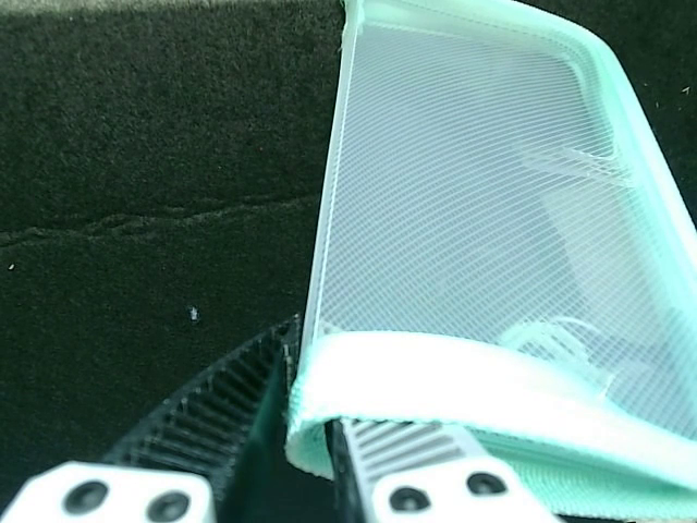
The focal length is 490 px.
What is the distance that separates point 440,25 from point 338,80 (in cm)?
5.1

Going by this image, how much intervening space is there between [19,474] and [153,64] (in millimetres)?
234

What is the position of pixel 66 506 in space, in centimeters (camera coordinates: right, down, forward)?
(-3.8, 3.5, 7.0)

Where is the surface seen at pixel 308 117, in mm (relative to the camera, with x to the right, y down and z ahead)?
(-14, -63, 227)

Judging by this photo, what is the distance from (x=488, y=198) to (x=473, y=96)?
0.161 ft

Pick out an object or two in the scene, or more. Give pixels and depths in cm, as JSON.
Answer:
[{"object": "pouch", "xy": [468, 218], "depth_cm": 19.3}]

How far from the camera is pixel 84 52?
21.8 centimetres

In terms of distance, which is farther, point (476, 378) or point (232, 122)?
point (232, 122)

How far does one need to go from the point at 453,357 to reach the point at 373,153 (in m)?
0.112

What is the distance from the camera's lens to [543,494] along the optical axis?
0.400 ft

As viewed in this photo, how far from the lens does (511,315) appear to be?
17.5 centimetres

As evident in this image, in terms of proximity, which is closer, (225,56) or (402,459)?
(402,459)

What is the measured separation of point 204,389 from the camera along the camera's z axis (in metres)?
0.100

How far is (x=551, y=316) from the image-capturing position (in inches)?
7.01

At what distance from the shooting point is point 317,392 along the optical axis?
0.101 metres

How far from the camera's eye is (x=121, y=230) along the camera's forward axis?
24.1cm

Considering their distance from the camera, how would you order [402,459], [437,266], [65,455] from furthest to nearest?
[65,455], [437,266], [402,459]

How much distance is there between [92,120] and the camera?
0.742 feet
